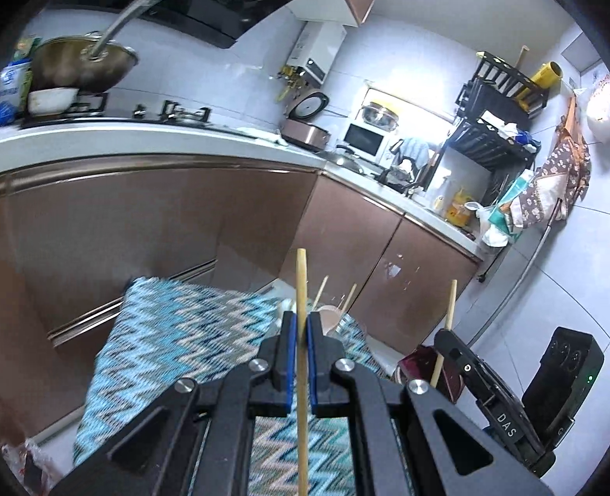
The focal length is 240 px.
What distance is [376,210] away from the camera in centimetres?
106.0

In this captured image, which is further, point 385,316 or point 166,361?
point 385,316

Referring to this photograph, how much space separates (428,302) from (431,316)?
0.280ft

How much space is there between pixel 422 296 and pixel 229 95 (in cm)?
140.8

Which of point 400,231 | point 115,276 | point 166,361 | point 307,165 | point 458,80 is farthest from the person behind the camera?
point 458,80

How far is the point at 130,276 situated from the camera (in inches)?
17.11

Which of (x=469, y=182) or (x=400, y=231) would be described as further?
(x=469, y=182)

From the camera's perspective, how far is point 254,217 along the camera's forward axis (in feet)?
2.705

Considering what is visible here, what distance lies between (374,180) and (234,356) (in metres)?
1.006

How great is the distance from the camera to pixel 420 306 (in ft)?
3.522

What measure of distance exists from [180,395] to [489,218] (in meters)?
1.013

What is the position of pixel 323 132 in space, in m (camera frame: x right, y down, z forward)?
(0.118, -0.734, 1.392)

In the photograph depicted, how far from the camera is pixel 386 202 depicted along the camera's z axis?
1.031 m

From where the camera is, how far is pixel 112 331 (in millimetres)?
324

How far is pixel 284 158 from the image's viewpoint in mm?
760

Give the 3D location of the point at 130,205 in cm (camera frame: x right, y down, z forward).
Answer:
(-33.1, -8.4, 36.1)

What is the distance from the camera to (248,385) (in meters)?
0.066

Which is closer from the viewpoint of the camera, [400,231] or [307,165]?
[307,165]

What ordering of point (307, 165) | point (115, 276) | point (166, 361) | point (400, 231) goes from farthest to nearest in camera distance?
point (400, 231), point (307, 165), point (115, 276), point (166, 361)

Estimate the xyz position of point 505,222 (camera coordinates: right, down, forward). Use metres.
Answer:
(0.734, -0.100, 0.643)

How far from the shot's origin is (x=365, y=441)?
4.5cm

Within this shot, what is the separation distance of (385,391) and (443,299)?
1168 millimetres

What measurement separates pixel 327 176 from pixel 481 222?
752 millimetres
